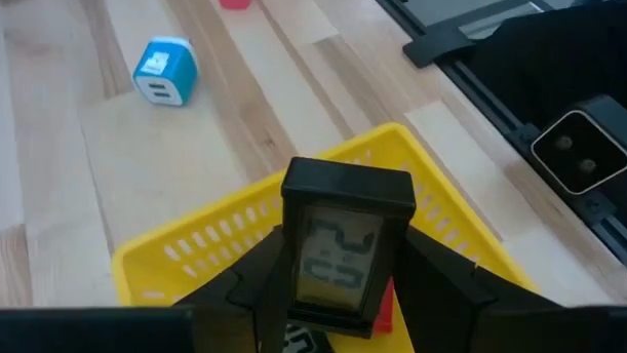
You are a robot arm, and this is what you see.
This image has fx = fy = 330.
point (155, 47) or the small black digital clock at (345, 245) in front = small black digital clock at (345, 245)
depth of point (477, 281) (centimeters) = 6.6
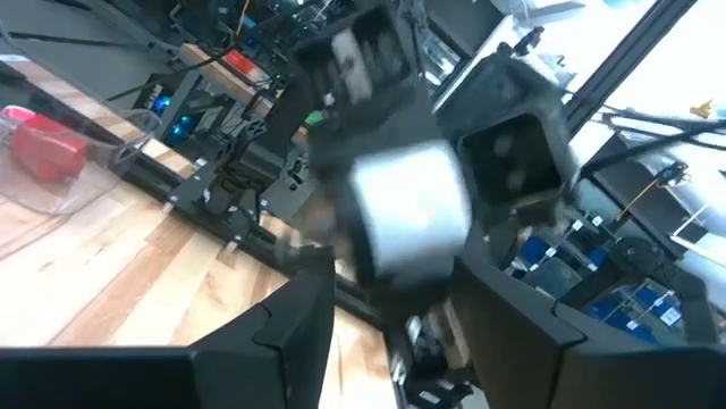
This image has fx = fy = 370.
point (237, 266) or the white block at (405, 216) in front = white block at (405, 216)
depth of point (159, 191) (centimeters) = 55.2
